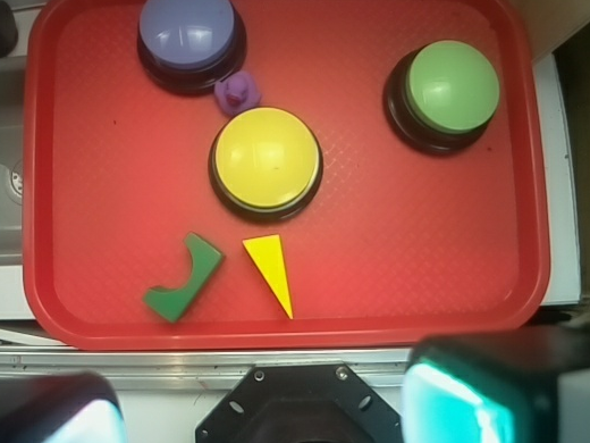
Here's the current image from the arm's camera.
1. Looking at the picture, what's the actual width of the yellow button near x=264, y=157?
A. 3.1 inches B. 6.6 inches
A
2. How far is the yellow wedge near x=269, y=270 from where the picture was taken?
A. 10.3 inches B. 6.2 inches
A
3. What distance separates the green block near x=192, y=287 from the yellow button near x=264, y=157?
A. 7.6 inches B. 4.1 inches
B
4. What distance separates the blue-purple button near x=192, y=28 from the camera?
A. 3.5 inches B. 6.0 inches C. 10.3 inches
C
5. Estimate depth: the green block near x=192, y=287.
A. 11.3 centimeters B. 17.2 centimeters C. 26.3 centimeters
C
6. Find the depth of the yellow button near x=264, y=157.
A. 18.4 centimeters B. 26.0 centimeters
B
